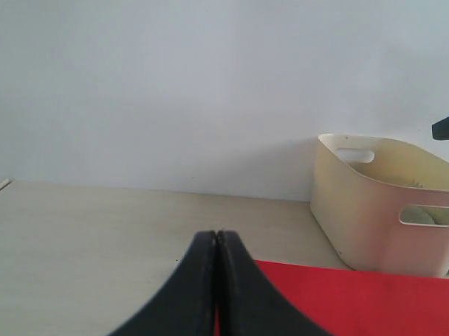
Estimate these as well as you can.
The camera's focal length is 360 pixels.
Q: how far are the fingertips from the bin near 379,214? 415 mm.
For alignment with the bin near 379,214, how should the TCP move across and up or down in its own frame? Right 211 mm, down 160 mm.
